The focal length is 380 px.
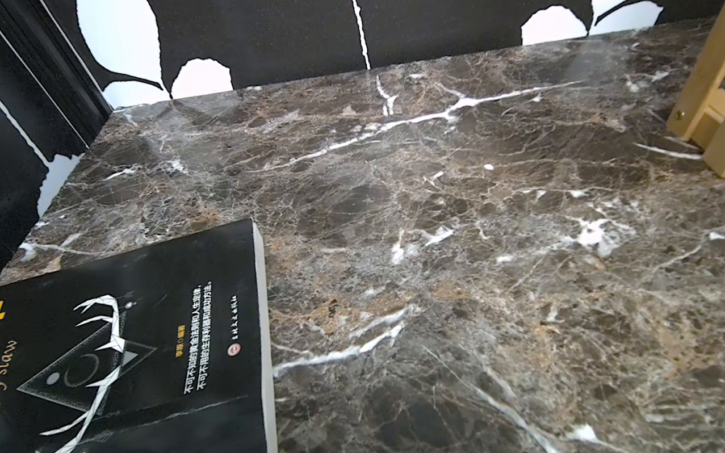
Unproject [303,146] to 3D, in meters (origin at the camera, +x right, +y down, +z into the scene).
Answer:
(-0.049, -0.061, 0.326)

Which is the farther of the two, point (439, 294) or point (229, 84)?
point (229, 84)

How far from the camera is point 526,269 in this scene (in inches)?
8.30

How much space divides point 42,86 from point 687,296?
0.537 m

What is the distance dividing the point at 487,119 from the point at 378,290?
17.7cm

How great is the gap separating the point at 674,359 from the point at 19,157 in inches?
19.51

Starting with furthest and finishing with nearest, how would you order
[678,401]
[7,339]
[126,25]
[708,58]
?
[126,25], [708,58], [7,339], [678,401]

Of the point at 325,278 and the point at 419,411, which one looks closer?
the point at 419,411

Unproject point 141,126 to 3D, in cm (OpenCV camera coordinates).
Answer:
(-21.4, -8.9, 39.0)

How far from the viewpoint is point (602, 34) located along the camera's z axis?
1.242ft

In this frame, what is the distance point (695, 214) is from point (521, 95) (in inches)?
6.30

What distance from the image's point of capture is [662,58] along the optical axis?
0.335 m

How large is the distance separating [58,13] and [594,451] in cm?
51.7

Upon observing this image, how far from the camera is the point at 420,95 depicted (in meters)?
0.354

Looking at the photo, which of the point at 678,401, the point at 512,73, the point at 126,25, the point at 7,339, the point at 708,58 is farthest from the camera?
the point at 126,25

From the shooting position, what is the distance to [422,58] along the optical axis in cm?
40.6

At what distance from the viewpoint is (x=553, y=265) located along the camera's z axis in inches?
8.25

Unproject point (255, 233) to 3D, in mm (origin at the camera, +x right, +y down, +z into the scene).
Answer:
(-66, 5, 243)

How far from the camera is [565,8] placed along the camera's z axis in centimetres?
38.0

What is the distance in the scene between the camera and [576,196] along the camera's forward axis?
24.3 cm

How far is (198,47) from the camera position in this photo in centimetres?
39.9

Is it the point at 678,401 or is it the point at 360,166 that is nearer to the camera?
the point at 678,401

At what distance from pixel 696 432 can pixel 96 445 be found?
0.829 ft
